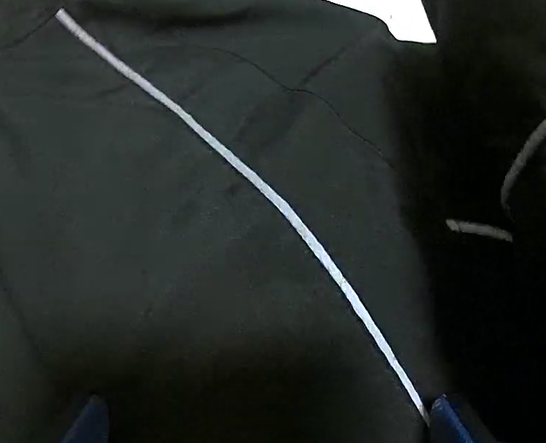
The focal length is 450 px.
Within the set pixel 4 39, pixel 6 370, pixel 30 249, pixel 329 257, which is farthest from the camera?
pixel 4 39

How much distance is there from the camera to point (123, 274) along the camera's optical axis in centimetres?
12.1

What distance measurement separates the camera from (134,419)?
0.104 metres

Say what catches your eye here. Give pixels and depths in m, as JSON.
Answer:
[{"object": "large black hooded jacket", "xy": [137, 182], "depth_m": 0.140}]

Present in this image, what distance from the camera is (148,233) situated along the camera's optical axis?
0.130m

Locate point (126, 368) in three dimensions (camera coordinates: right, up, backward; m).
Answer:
(-0.038, -0.038, -0.109)

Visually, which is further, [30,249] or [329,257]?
[329,257]

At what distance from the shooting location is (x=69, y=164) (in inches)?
5.42

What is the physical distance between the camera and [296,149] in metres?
0.163

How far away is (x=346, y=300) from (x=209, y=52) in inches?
4.85

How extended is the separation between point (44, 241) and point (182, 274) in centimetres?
4.2

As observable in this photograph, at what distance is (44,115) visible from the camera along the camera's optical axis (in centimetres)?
14.7

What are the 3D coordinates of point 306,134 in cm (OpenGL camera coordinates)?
(1.3, 3.3, -16.8)

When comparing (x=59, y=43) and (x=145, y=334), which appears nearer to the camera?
(x=145, y=334)

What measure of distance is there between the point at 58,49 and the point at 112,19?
0.032 metres

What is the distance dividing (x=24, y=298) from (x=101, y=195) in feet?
0.134

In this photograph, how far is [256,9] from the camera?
0.702 feet

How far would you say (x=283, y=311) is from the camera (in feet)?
0.418
